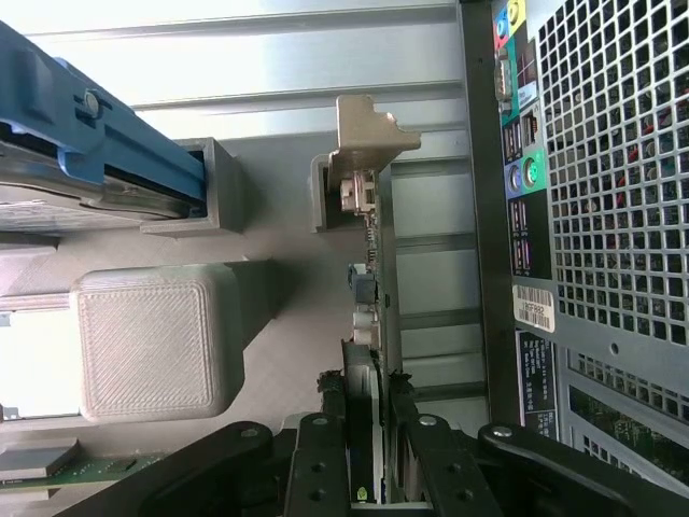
the surface at 469,374 depth value (cm) ... 22.6
distance from camera to the gpu @ 370,281 (cm) ... 14.8
the surface at 137,333 z-depth (cm) ... 7.5
the surface at 280,252 distance from lens (cm) ... 21.7
